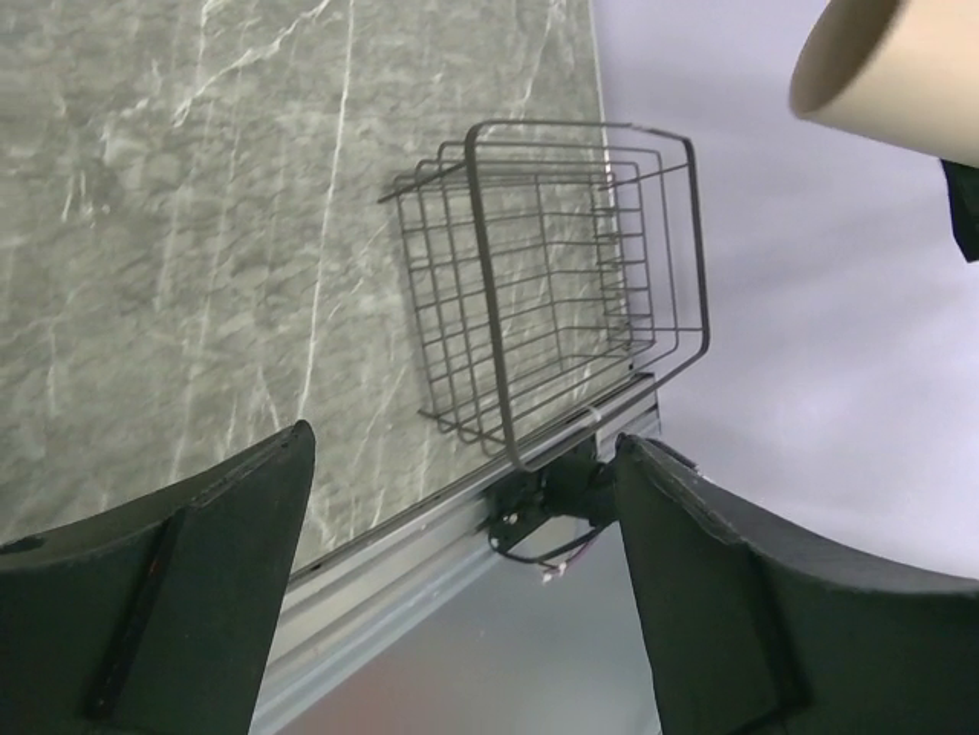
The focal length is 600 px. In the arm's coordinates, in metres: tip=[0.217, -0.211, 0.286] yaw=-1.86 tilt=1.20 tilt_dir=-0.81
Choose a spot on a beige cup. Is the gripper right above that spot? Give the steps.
Beige cup: pixel (884, 68)
Spot straight below the gripper: (81, 419)
Offset right in the image ≈ 0.211 m
Offset up in the image ≈ 0.169 m
Image right, in the arm's axes = (cos(yaw), sin(yaw)) = (cos(-1.86), sin(-1.86)) = (-0.285, -0.958)
Image up, in the arm's axes = (-sin(yaw), cos(yaw)) = (0.958, -0.285)
Move = offset right · image right + offset up · image up = 0.211 · (-0.285, -0.958) + 0.169 · (0.958, -0.285) = (0.102, -0.250) m
Goal = tip + move = (0.217, -0.211) + (0.102, -0.250) = (0.319, -0.461) m
Distance to move = √(0.102² + (-0.250)²) = 0.270 m
Lined up (within 0.02 m)? 0.270 ≥ 0.02, so no
